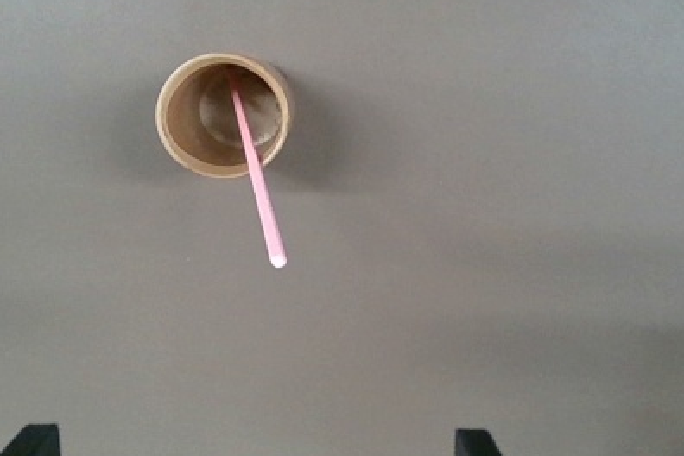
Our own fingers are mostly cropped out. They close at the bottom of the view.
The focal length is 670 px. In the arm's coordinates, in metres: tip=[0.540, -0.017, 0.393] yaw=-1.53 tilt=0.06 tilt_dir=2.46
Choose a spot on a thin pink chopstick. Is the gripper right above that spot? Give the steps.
Thin pink chopstick: pixel (272, 232)
Going straight down, the gripper lands at: (308, 197)
Error right in the picture: about -0.015 m
Error up in the picture: about 0.012 m (as if seen from straight overhead; perspective puts the point's pixel below the landing spot)
Picture right, in the arm's axes = (cos(yaw), sin(yaw)) = (cos(-1.53), sin(-1.53)) = (0.041, -0.999)
Picture up, in the arm's axes = (-sin(yaw), cos(yaw)) = (0.999, 0.041)
Move = error right * picture right + error up * picture up = -0.015 * (0.041, -0.999) + 0.012 * (0.999, 0.041) = (0.011, 0.015) m
Target = tip + move = (0.540, -0.017) + (0.011, 0.015) = (0.551, -0.002) m
Distance to move = sqrt(0.011^2 + 0.015^2) = 0.019 m
Lined up (within 0.02 m)? 0.019 < 0.02, so yes
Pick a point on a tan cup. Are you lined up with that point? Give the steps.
Tan cup: pixel (194, 113)
Going straight down, the gripper lands at: (308, 197)
Error right in the picture: about -0.085 m
Error up in the picture: about 0.072 m
Picture right, in the arm's axes = (cos(yaw), sin(yaw)) = (cos(-1.53), sin(-1.53)) = (0.041, -0.999)
Picture up, in the arm's axes = (-sin(yaw), cos(yaw)) = (0.999, 0.041)
Move = error right * picture right + error up * picture up = -0.085 * (0.041, -0.999) + 0.072 * (0.999, 0.041) = (0.068, 0.088) m
Target = tip + move = (0.540, -0.017) + (0.068, 0.088) = (0.608, 0.071) m
Distance to move = sqrt(0.068^2 + 0.088^2) = 0.111 m
Lined up (within 0.02 m)? 0.111 >= 0.02, so no
